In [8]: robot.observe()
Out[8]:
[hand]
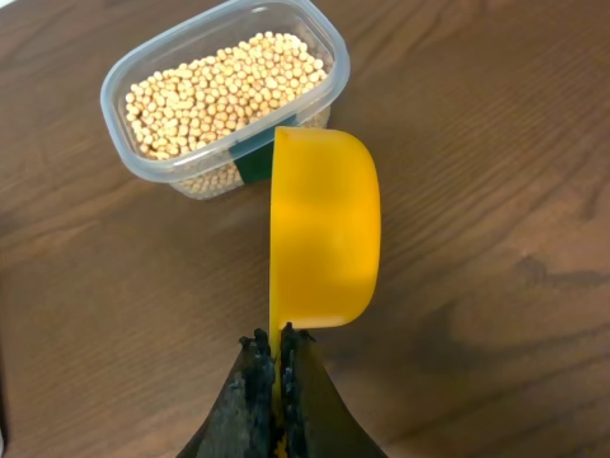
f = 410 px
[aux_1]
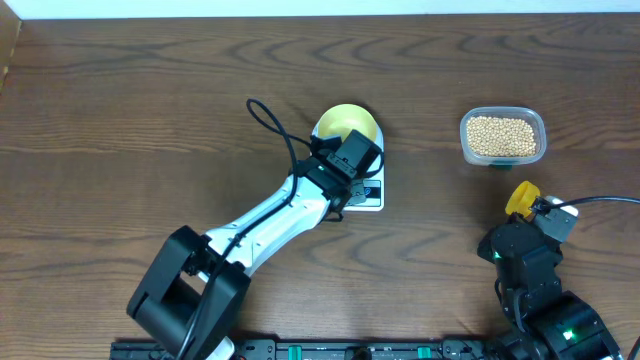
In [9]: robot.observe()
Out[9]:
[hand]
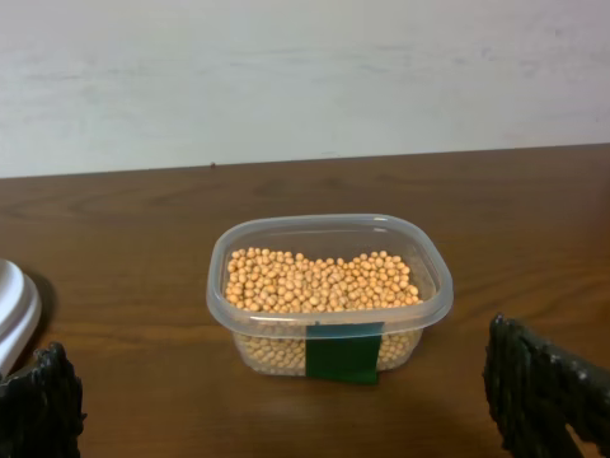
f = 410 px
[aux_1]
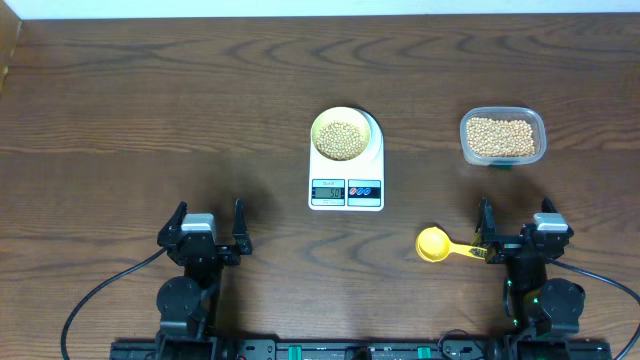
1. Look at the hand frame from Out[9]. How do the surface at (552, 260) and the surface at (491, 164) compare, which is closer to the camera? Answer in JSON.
{"value": "surface at (552, 260)"}
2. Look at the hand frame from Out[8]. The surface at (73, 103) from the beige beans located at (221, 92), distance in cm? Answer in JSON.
{"value_cm": 18.8}
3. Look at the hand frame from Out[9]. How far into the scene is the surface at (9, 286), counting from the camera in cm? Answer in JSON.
{"value_cm": 31.4}
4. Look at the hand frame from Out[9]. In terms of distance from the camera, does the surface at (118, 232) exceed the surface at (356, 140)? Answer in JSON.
{"value": false}
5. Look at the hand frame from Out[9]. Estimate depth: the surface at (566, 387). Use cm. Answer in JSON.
{"value_cm": 7.5}
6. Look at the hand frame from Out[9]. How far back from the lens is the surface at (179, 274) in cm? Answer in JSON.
{"value_cm": 39.1}
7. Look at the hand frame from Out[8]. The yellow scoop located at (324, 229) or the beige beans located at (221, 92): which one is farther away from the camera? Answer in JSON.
{"value": "beige beans"}
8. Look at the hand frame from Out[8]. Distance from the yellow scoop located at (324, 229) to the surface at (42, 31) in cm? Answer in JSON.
{"value_cm": 48.9}
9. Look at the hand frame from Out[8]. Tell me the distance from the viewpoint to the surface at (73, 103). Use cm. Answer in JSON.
{"value_cm": 37.2}
